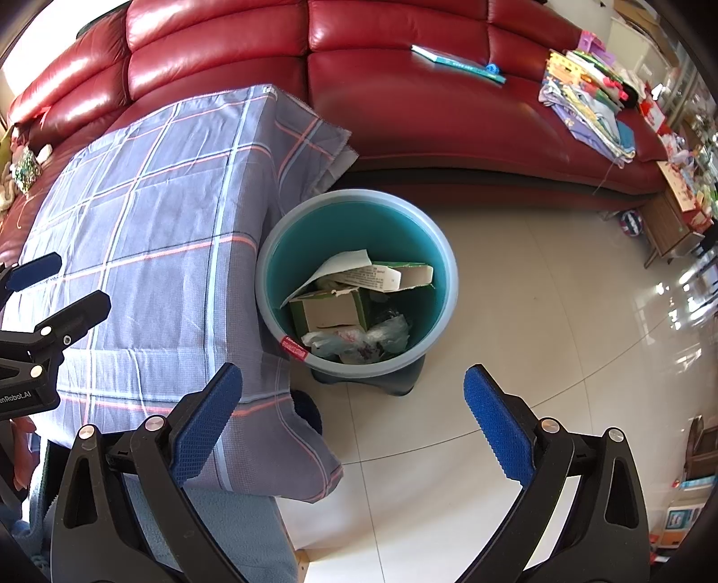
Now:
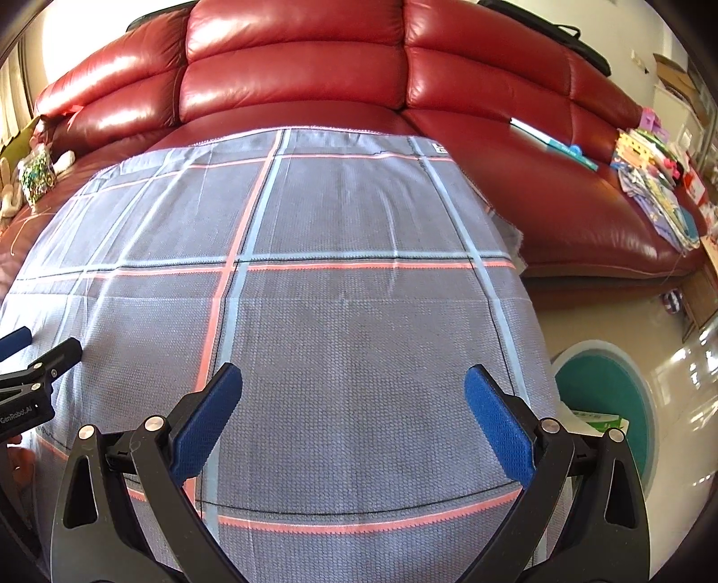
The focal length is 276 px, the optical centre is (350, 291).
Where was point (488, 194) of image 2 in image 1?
[326, 109]
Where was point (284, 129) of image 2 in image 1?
[182, 101]
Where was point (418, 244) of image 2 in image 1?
[209, 150]
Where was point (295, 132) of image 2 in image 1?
[184, 103]
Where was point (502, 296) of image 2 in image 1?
[236, 163]
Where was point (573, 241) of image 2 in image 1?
[420, 134]
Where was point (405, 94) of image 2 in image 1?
[307, 42]
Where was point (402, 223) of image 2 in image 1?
[207, 143]
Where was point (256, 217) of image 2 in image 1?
[150, 158]
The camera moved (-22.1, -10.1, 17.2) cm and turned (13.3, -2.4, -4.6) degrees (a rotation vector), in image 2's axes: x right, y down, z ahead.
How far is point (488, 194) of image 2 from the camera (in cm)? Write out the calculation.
Same point in image 1: (326, 109)
Lens distortion: too large to triangulate
Depth by eye ≈ 38.1 cm
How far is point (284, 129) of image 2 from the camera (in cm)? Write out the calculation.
Same point in image 1: (182, 101)
Lens distortion: too large to triangulate
Depth by eye ≈ 31.1 cm
